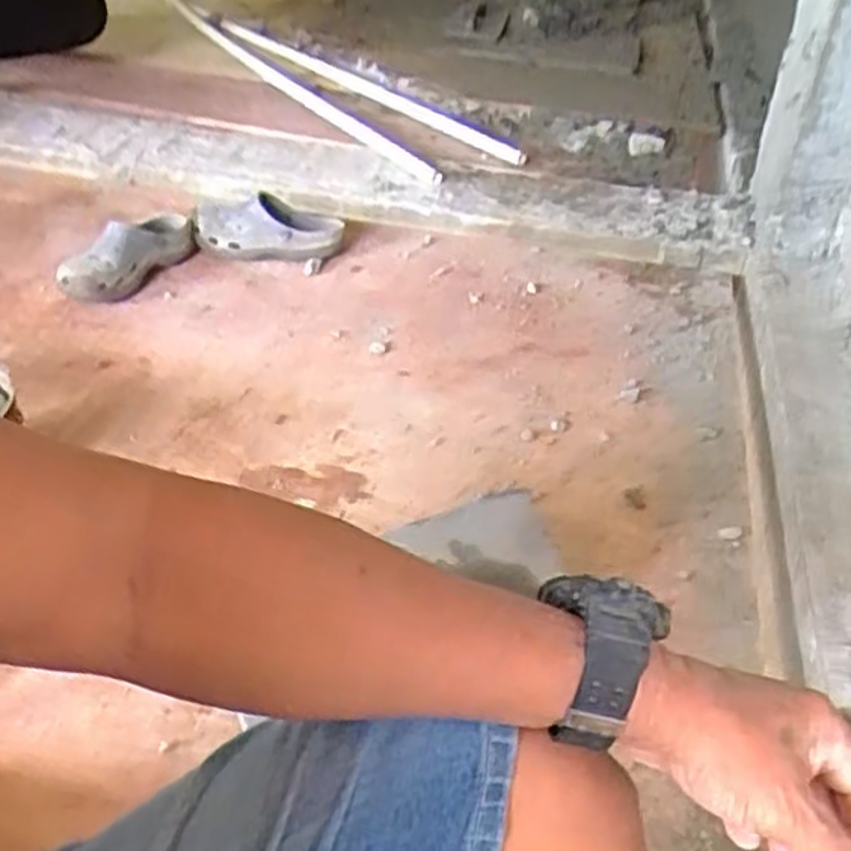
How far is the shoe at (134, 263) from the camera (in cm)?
131.2
